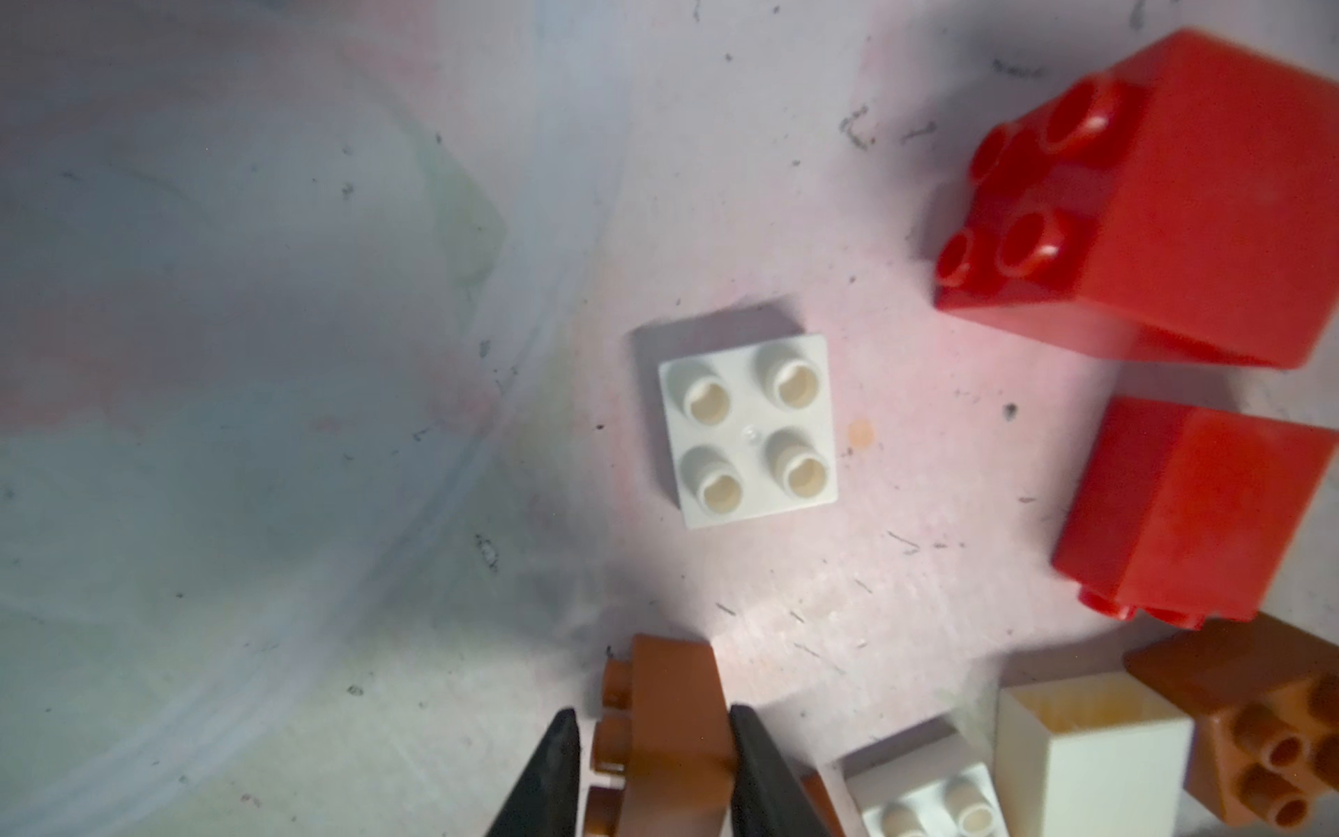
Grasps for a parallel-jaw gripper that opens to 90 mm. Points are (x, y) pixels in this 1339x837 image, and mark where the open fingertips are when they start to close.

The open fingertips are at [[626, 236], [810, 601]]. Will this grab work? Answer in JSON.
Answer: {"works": true}

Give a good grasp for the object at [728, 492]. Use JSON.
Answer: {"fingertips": [[616, 454], [875, 402]]}

